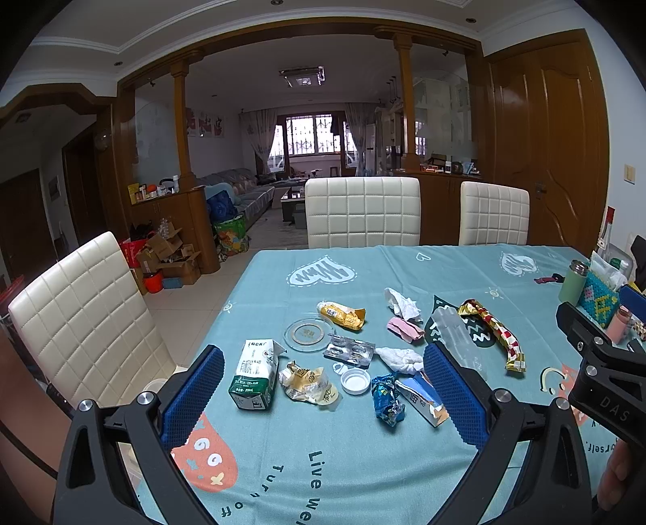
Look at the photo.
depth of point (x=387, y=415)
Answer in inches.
9.5in

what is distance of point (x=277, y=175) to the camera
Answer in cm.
541.0cm

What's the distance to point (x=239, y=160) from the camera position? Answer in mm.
5061mm

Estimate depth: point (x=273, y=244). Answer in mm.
2869mm

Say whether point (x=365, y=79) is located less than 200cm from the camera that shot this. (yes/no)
No

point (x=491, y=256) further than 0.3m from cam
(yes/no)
Yes

